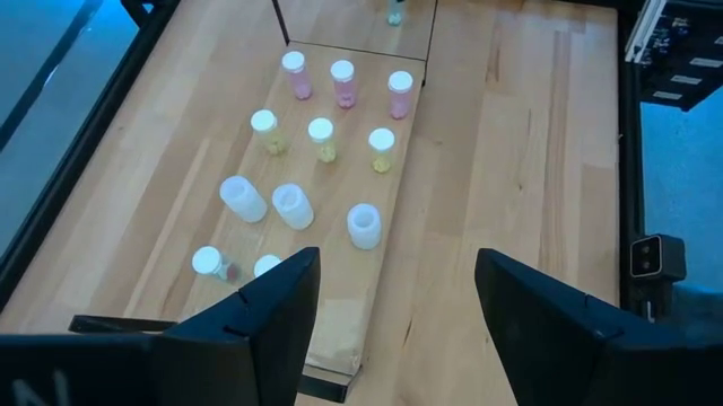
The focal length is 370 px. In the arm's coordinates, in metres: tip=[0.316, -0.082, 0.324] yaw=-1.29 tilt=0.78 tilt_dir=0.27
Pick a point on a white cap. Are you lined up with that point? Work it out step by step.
White cap: pixel (342, 68)
Where the gripper would land, going straight down: (373, 347)
Offset right in the image ≈ -0.035 m
Offset up in the image ≈ 0.295 m
Image right, in the arm's axes = (cos(yaw), sin(yaw)) = (cos(-1.29), sin(-1.29)) = (0.277, -0.961)
Image up, in the arm's axes = (-sin(yaw), cos(yaw)) = (0.961, 0.277)
Move = offset right × image right + offset up × image up = -0.035 × (0.277, -0.961) + 0.295 × (0.961, 0.277) = (0.274, 0.115) m
New position = tip + move = (0.316, -0.082) + (0.274, 0.115) = (0.590, 0.033) m
Distance to move = √(0.274² + 0.115²) = 0.297 m
Lined up (within 0.02 m)? 0.297 ≥ 0.02, so no
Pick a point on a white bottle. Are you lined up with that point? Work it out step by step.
White bottle: pixel (242, 197)
Where the gripper would land, going straight down: (373, 347)
Offset right in the image ≈ -0.134 m
Offset up in the image ≈ 0.137 m
Image right, in the arm's axes = (cos(yaw), sin(yaw)) = (cos(-1.29), sin(-1.29)) = (0.277, -0.961)
Image up, in the arm's axes = (-sin(yaw), cos(yaw)) = (0.961, 0.277)
Move = offset right × image right + offset up × image up = -0.134 × (0.277, -0.961) + 0.137 × (0.961, 0.277) = (0.095, 0.167) m
New position = tip + move = (0.316, -0.082) + (0.095, 0.167) = (0.411, 0.085) m
Distance to move = √(0.095² + 0.167²) = 0.192 m
Lined up (within 0.02 m)? 0.192 ≥ 0.02, so no
